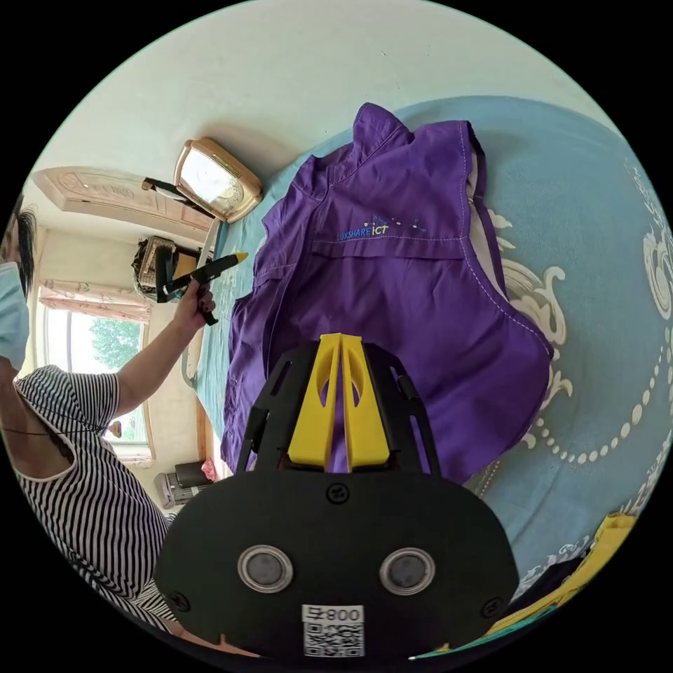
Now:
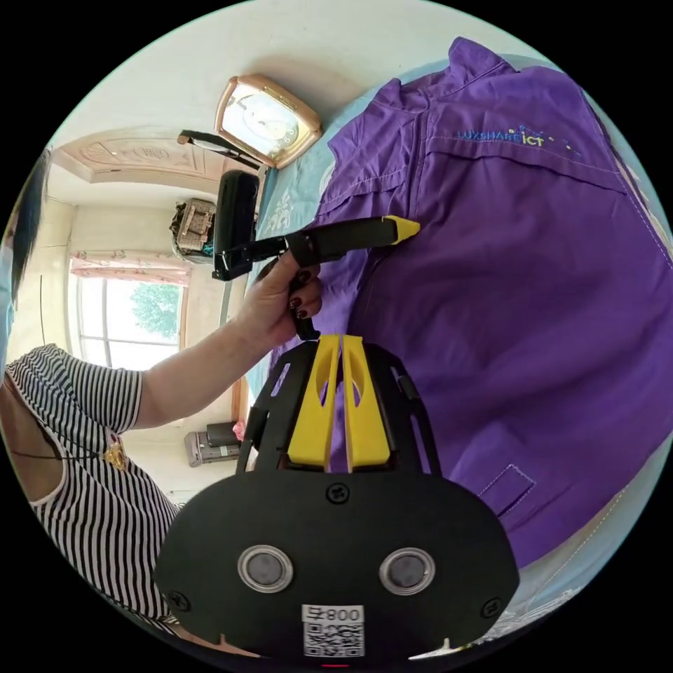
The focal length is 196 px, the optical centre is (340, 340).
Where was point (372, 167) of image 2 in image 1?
[283, 256]
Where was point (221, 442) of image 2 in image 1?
[191, 482]
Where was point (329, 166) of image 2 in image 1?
[263, 237]
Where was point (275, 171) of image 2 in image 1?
[226, 224]
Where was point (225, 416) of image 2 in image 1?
[192, 456]
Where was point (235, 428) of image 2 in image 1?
[203, 467]
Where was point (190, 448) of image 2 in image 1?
[161, 490]
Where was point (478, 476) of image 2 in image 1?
hidden
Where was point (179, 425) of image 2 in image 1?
[147, 465]
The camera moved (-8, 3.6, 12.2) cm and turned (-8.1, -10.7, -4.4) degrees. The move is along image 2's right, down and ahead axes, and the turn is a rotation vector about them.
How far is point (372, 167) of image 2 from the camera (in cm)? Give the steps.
In image 1: (283, 256)
Lens distortion: too large to triangulate
Estimated depth ≈ 22.8 cm
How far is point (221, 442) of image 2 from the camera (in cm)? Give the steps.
In image 1: (191, 482)
Lens distortion: too large to triangulate
Estimated depth ≈ 284.9 cm
